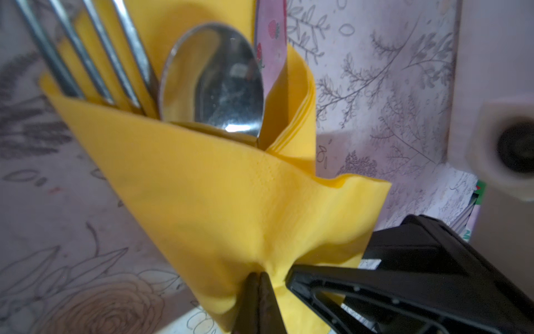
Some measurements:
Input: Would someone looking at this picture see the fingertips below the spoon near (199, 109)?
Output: Yes
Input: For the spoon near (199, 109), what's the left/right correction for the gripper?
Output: Left 1.8 centimetres
